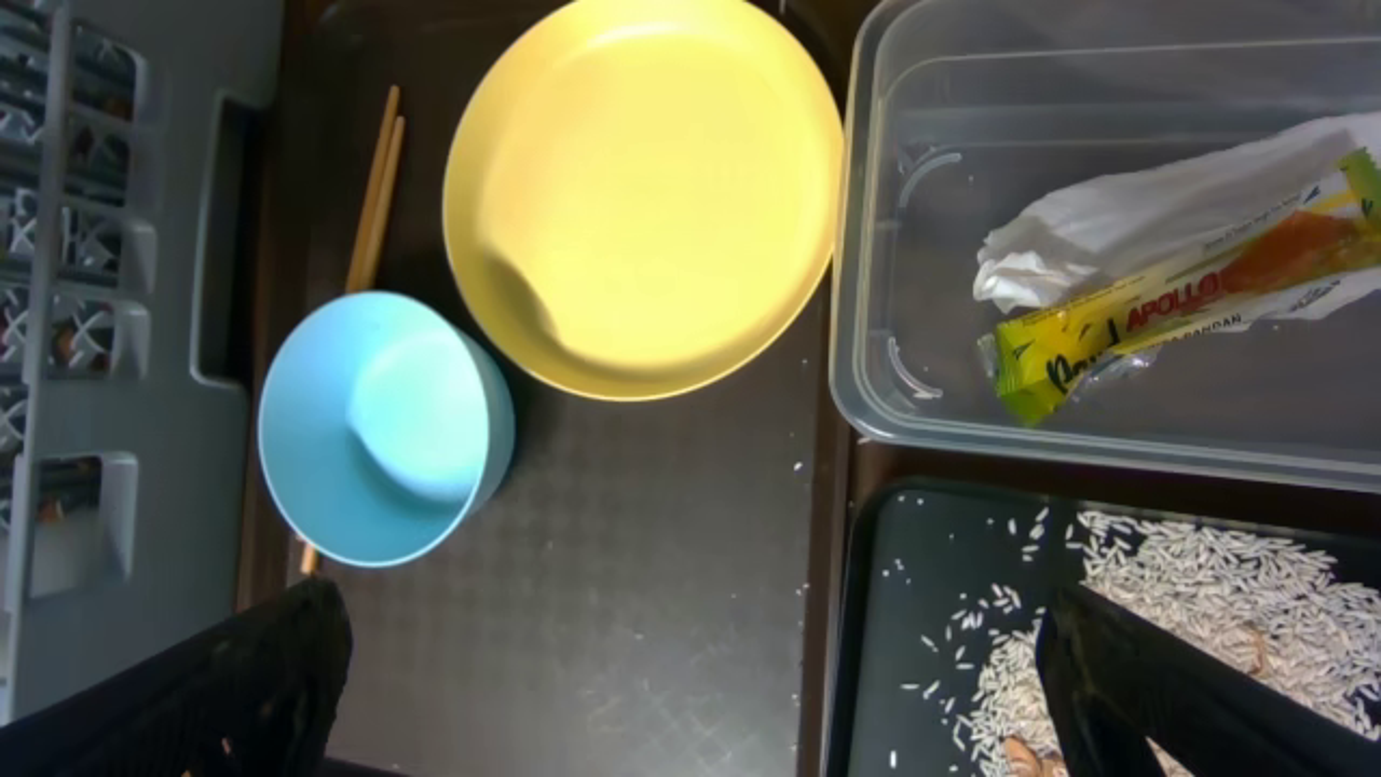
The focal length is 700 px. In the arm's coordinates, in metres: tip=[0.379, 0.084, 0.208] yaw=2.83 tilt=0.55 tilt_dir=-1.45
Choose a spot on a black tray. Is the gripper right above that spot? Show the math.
Black tray: at (918, 514)
Spot straight below the gripper: (812, 498)
Error right in the image ≈ 0.043 m
Error up in the image ≈ -0.005 m
Image right, in the arm's axes = (cos(yaw), sin(yaw)) = (cos(2.83), sin(2.83)) = (-0.952, 0.307)
Image up, in the arm's axes = (-sin(yaw), cos(yaw)) = (-0.307, -0.952)
Move = error right × image right + error up × image up = 0.043 × (-0.952, 0.307) + (-0.005) × (-0.307, -0.952) = (-0.039, 0.018) m
Goal = tip + move = (0.379, 0.084) + (-0.039, 0.018) = (0.340, 0.102) m
Length of the move = √((-0.039)² + 0.018²) = 0.043 m
Lined up (within 0.02 m)? 0.043 ≥ 0.02, so no
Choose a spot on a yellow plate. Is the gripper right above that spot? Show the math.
Yellow plate: at (639, 214)
Spot straight below the gripper: (812, 498)
Error right in the image ≈ -0.078 m
Error up in the image ≈ 0.128 m
Image right, in the arm's axes = (cos(yaw), sin(yaw)) = (cos(2.83), sin(2.83)) = (-0.952, 0.307)
Image up, in the arm's axes = (-sin(yaw), cos(yaw)) = (-0.307, -0.952)
Move = error right × image right + error up × image up = -0.078 × (-0.952, 0.307) + 0.128 × (-0.307, -0.952) = (0.035, -0.146) m
Goal = tip + move = (0.379, 0.084) + (0.035, -0.146) = (0.414, -0.062) m
Length of the move = √(0.035² + (-0.146)²) = 0.150 m
Lined up (within 0.02 m)? 0.150 ≥ 0.02, so no
